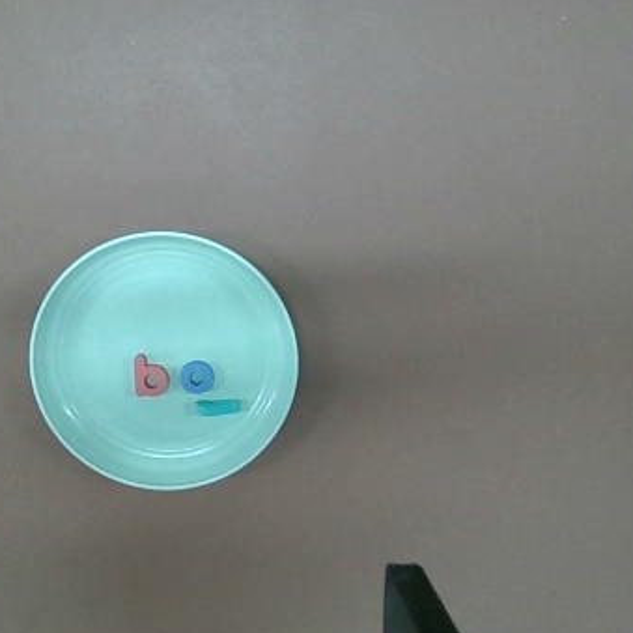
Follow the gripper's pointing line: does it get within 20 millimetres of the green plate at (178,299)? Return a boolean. false
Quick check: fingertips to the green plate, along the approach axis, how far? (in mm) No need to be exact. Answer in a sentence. The green plate lies ahead of the gripper tips, along the gripper axis, by 384 millimetres.
